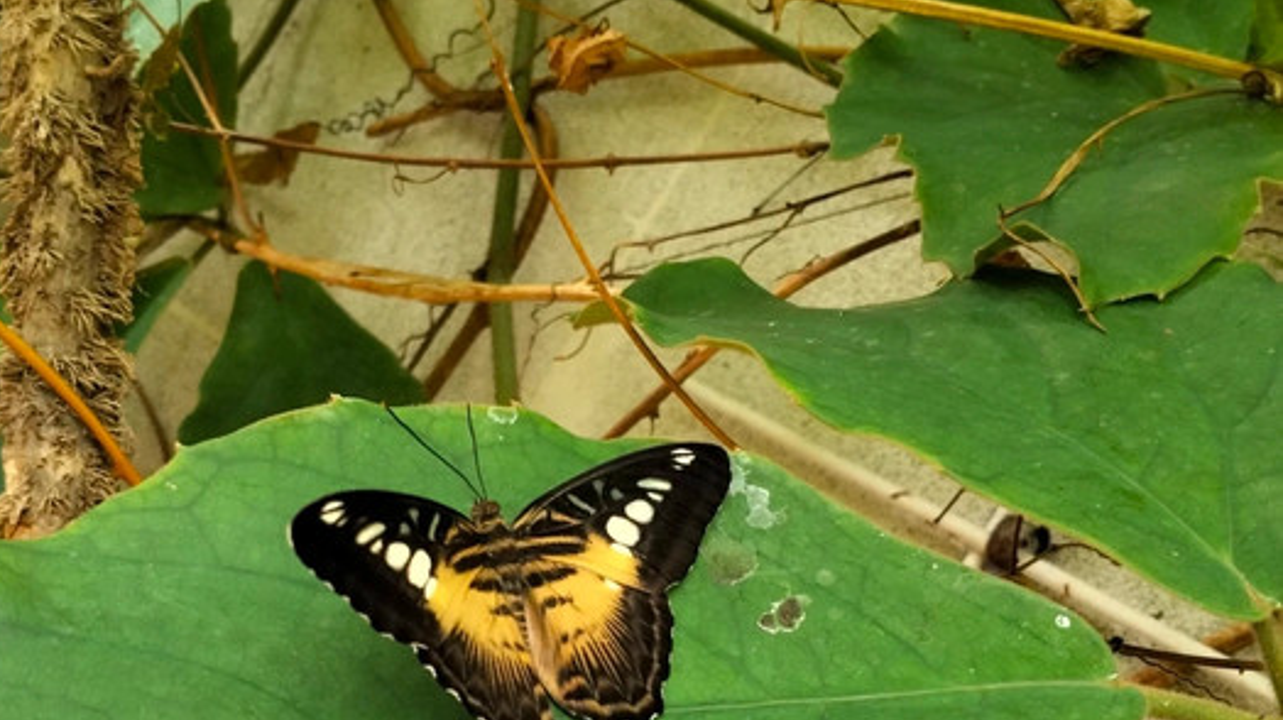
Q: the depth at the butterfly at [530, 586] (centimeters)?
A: Maybe 38.4 cm.
